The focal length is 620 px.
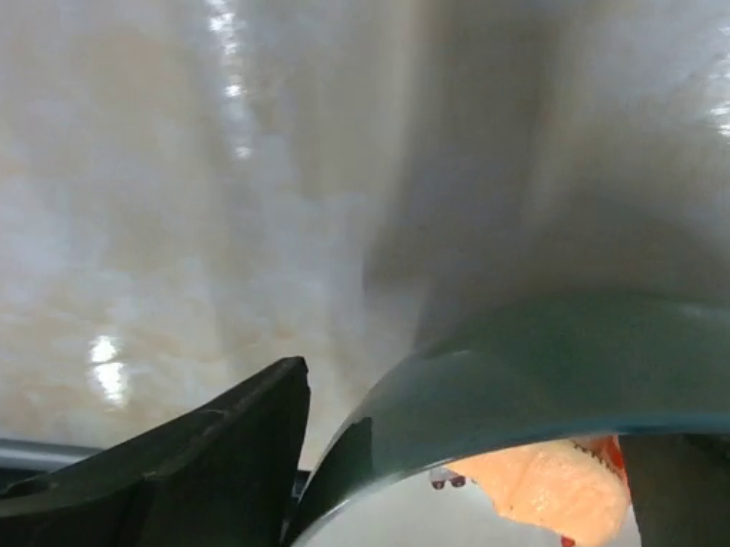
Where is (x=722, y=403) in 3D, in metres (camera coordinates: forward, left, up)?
(0.087, -0.055, -0.020)

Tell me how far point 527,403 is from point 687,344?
0.106 ft

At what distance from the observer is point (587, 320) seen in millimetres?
117

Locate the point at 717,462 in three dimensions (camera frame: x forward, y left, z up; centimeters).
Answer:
(8.1, -5.0, -2.7)

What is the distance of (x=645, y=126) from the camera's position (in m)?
0.132

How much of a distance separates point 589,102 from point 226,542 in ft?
0.366

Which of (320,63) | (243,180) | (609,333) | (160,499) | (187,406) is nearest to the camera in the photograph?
(160,499)

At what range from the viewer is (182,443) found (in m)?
0.096

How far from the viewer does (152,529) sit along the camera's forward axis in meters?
0.078

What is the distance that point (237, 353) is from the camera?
0.200 m

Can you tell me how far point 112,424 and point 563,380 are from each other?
18.6 cm

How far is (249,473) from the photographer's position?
4.35 inches

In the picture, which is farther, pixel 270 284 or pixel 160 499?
pixel 270 284

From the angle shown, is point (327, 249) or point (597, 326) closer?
point (597, 326)

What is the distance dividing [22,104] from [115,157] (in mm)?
22

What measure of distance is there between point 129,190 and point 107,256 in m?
0.025

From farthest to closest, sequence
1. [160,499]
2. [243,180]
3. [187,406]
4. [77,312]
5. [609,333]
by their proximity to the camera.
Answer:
1. [187,406]
2. [77,312]
3. [243,180]
4. [609,333]
5. [160,499]

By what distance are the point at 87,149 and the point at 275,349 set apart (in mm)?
74

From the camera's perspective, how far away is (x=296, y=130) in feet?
0.490

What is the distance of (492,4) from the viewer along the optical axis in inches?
4.87

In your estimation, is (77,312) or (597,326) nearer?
(597,326)

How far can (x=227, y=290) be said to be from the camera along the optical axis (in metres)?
0.184

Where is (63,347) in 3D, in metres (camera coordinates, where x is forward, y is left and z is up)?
(0.212, 0.095, -0.024)
